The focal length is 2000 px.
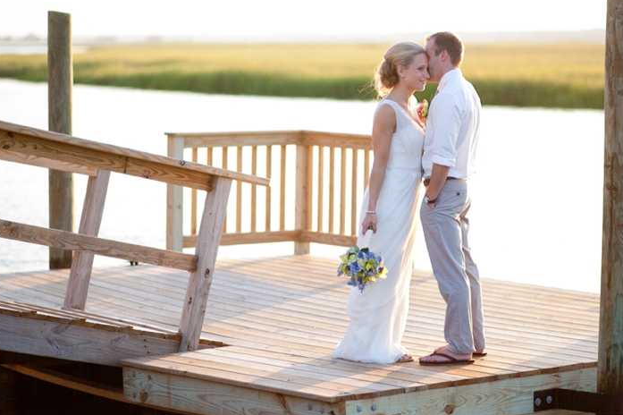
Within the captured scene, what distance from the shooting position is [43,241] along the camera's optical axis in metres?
9.19

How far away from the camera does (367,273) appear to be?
31.7 feet

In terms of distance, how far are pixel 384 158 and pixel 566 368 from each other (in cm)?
141

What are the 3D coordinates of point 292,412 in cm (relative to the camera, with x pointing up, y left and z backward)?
(-92, 8, -897)

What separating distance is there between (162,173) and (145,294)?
426 centimetres

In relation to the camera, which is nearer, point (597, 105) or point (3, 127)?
point (3, 127)

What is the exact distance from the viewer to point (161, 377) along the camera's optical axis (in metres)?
9.84

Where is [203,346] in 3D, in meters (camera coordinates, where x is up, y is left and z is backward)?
(-0.76, 0.59, -10.89)

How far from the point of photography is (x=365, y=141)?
16484mm

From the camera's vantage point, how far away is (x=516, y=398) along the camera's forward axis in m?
9.82

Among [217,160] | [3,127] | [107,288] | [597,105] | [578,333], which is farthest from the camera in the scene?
[597,105]

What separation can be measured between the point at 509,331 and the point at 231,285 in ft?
11.1

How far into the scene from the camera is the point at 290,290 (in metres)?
14.4

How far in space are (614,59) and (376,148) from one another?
4.09 ft

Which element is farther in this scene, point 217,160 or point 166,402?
point 217,160

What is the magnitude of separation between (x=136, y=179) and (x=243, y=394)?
130 ft

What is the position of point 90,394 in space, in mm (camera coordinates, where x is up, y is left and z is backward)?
(-1309, 1543, -13968)

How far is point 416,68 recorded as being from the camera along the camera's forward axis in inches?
384

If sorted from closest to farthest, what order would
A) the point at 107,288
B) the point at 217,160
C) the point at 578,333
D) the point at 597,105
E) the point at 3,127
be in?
the point at 3,127 < the point at 578,333 < the point at 107,288 < the point at 217,160 < the point at 597,105

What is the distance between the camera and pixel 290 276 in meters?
15.4

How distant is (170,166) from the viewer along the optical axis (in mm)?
9871

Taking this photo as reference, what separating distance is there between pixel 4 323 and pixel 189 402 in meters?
0.98

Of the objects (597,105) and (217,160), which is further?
(597,105)
